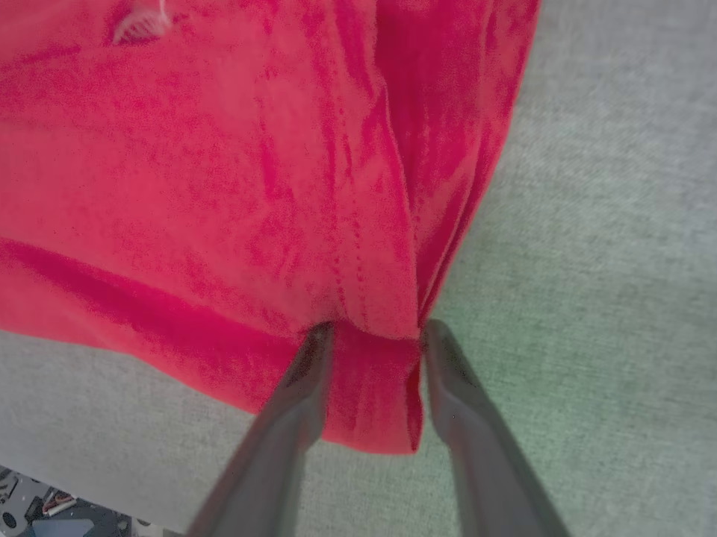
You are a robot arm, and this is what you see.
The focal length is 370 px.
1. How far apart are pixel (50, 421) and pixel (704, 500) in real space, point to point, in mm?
233
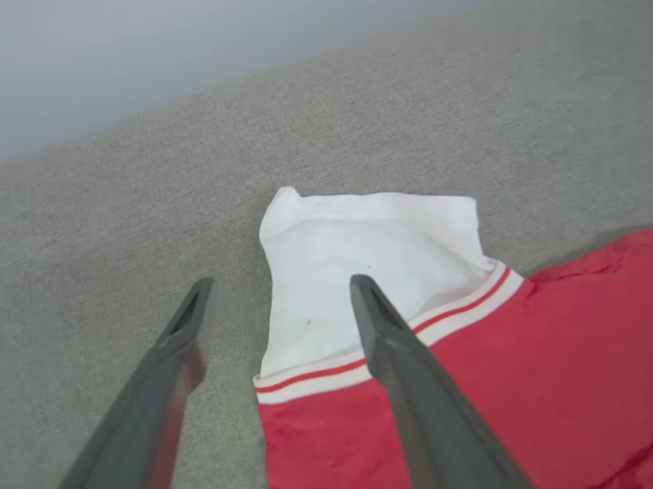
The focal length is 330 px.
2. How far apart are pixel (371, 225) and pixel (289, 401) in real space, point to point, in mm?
125
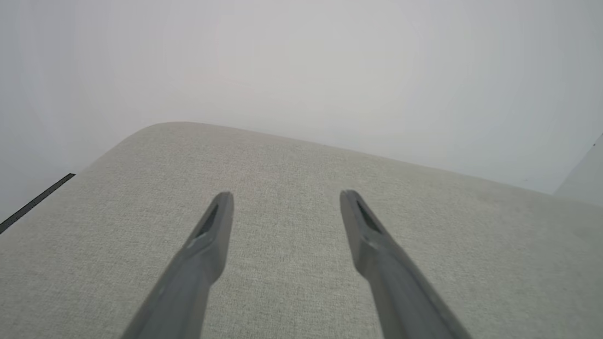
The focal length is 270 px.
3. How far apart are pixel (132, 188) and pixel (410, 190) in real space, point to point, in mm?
366
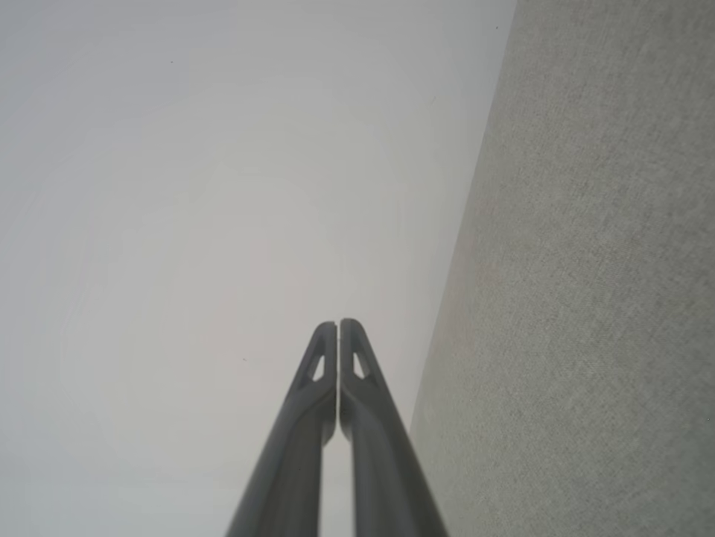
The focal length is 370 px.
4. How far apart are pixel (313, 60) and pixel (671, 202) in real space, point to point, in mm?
384
